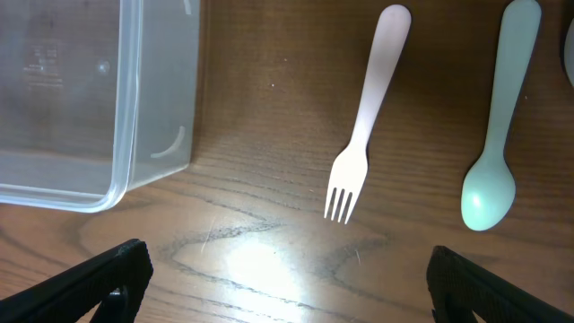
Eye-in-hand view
| the container at x=99, y=55 lateral displacement | 157 mm left |
| required lateral move for the pale pink plastic fork at x=350, y=169 | Right |
| the pale green spoon at x=489, y=187 fingertip range | 179 mm |
